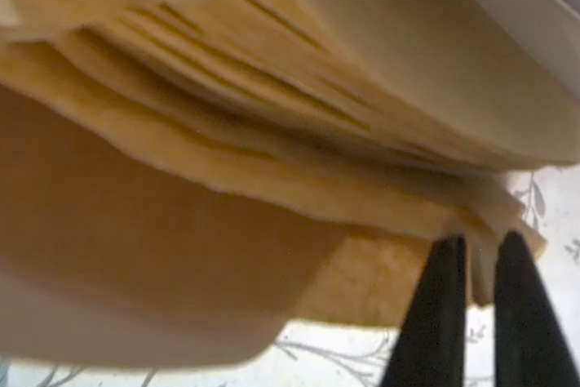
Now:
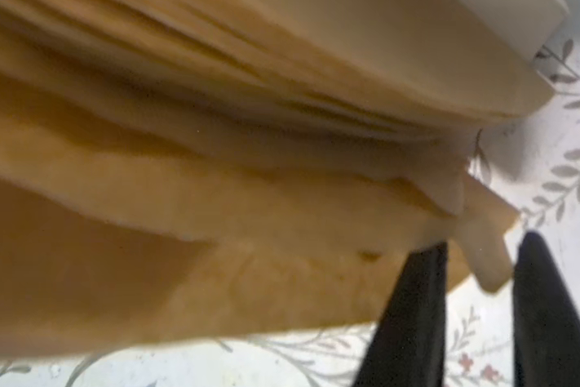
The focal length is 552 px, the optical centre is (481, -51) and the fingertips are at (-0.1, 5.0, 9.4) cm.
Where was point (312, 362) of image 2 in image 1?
[370, 374]
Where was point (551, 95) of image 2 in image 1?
out of view
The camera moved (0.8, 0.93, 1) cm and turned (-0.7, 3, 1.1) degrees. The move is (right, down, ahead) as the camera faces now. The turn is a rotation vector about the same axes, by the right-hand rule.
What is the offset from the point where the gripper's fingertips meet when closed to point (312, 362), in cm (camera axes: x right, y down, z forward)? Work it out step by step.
Same point in image 1: (370, 374)
Lens distortion: small
With the camera's turn undone = (370, 374) rotated by (0.7, -3, -1.1) degrees = (349, 371)
Shift in x = 349 − 312 = 37 px
Pixels from centre = 349 − 481 = -132 px
Depth = (focal length × move right − pixels from centre × move ahead) ÷ shift = (552 × 0.8 − (-132) × 1) ÷ 37 = (441.6 − (-132)) ÷ 37 = 573.6 ÷ 37 = 15.5 cm
Right of the camera ≈ -4.7 cm
Down from the camera ≈ 10.9 cm
Offset = (right, down, depth) − fingertips = (-4.7, 10.9, 15.5) − (-0.1, 5.0, 9.4) = (-4.6, 5.9, 6.1) cm
Is that point where the fingertips would close? no
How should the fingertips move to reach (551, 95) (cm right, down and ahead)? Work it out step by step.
Same point in image 1: out of view, so can't triangulate
Depth ≈ 12.5 cm
Right of the camera ≈ 1.6 cm
Down from the camera ≈ 3.1 cm
Offset = (right, down, depth) − fingertips = (1.6, 3.1, 12.5) − (-0.1, 5.0, 9.4) = (1.7, -1.9, 3.1) cm
Is that point where the fingertips would close? no
